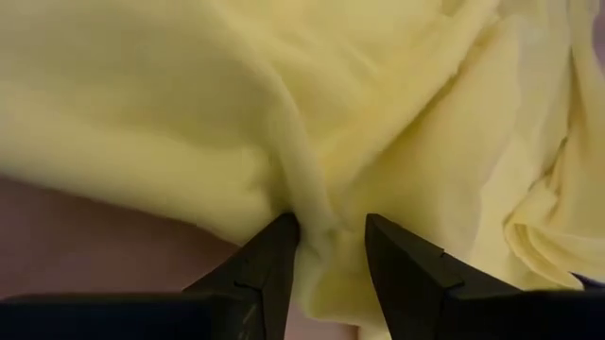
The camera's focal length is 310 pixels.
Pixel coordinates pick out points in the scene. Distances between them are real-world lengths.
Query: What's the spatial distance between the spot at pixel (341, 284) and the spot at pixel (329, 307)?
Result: They're about 0.010 metres apart.
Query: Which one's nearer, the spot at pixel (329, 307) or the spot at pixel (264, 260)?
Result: The spot at pixel (264, 260) is nearer.
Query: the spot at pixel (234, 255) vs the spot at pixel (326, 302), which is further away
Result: The more distant is the spot at pixel (326, 302).
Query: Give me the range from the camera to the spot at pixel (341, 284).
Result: Its depth is about 0.115 metres.
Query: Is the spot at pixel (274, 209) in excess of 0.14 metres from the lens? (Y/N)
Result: N
